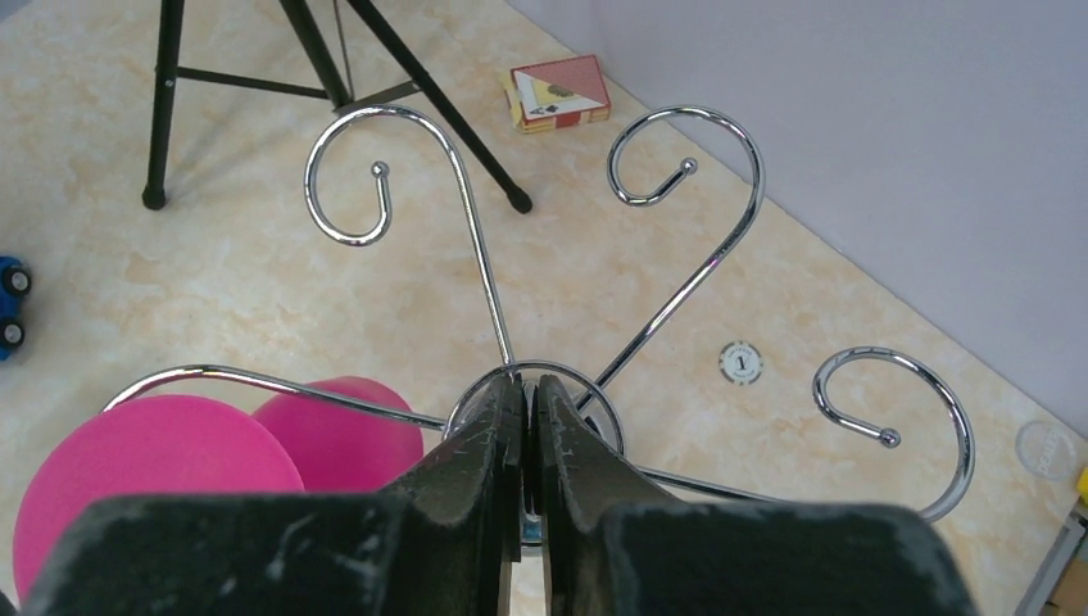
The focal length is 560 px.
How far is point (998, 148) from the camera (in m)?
0.367
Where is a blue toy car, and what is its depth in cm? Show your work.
Pixel: (13, 270)
Opposite edges: (16, 259), (16, 348)
Size in pixels = 348 - 259 = 89 px
Physical size ≈ 8.0 cm
Distance from the camera = focal length · physical size / size in pixels = 560 · 8.0 / 89 = 50.3 cm
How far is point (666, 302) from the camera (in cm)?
52.4
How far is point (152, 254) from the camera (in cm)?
51.7
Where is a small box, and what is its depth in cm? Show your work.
Pixel: (557, 93)
Opposite edges: (510, 104), (604, 84)
Size in pixels = √((604 - 510)² + (104 - 84)²) = 96 px
Physical size ≈ 9.8 cm
Distance from the camera = focal length · physical size / size in pixels = 560 · 9.8 / 96 = 57.2 cm
